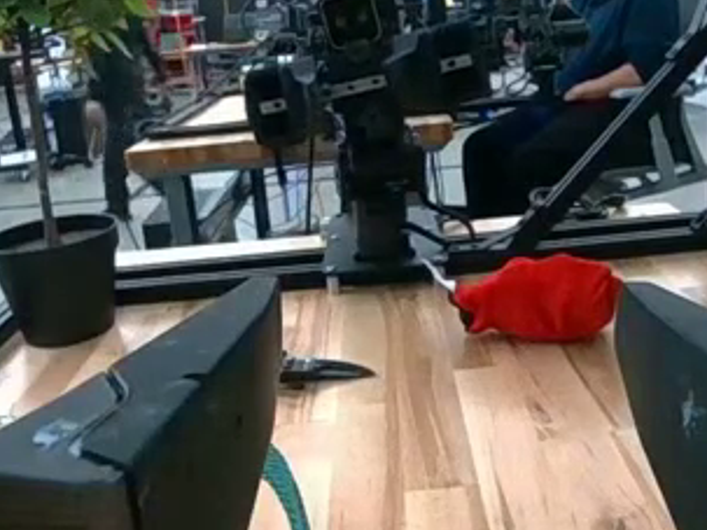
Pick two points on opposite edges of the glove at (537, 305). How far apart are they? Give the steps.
Real span: about 6.4 cm
Edges: (537, 260), (537, 339)
Apparent span = 339 - 260 = 79 px
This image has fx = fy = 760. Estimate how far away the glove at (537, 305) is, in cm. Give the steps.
Distance = focal length * real span / apparent span = 760 * 6.4 / 79 = 61.6 cm
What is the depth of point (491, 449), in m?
0.480
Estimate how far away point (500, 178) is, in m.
2.236
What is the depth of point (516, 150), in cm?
220.3
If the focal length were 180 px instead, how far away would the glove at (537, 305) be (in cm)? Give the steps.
Distance = focal length * real span / apparent span = 180 * 6.4 / 79 = 14.6 cm
